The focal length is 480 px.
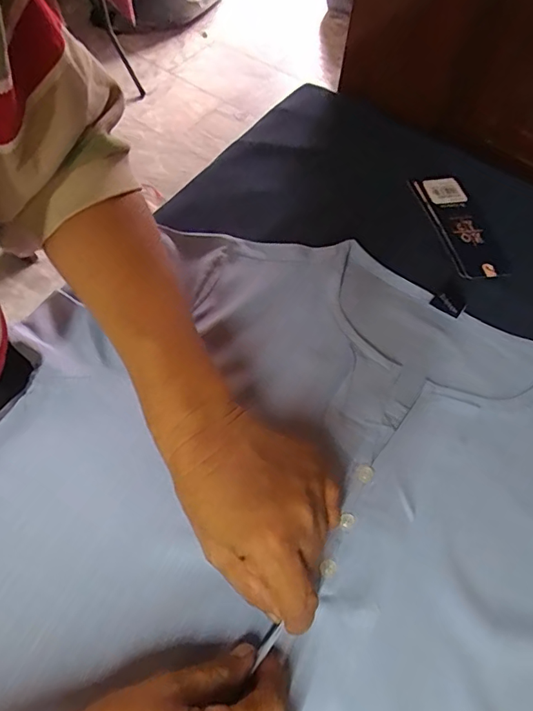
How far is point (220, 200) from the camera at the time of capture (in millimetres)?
444

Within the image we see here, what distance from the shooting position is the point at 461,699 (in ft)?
0.877

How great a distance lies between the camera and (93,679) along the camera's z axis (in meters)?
0.268

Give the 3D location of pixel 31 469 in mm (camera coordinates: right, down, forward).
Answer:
(-157, 76, 321)

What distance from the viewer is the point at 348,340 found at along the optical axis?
374 mm

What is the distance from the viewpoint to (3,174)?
244 millimetres

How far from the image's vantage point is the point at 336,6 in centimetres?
227.0

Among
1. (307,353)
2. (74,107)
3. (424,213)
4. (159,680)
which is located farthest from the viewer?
(424,213)

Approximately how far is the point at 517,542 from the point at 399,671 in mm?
108

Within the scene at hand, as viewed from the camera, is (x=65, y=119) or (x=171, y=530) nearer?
(x=65, y=119)

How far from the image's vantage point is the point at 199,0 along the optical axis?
2.182 metres

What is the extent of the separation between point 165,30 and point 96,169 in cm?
231.7

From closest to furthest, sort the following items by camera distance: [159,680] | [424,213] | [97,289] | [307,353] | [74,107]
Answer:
1. [159,680]
2. [74,107]
3. [97,289]
4. [307,353]
5. [424,213]

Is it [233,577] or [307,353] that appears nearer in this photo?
[233,577]

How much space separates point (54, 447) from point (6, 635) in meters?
0.111

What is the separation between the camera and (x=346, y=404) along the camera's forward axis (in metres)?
0.347

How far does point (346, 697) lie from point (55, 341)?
0.983 ft

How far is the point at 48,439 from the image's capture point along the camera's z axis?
0.329m

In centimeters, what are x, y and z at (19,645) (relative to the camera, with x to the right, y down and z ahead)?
(-14.2, 16.7, 27.7)

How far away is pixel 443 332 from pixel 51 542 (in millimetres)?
318

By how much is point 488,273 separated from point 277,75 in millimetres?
1877

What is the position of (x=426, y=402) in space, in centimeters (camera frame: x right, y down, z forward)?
(11.7, 3.5, 35.3)

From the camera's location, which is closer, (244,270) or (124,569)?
(124,569)
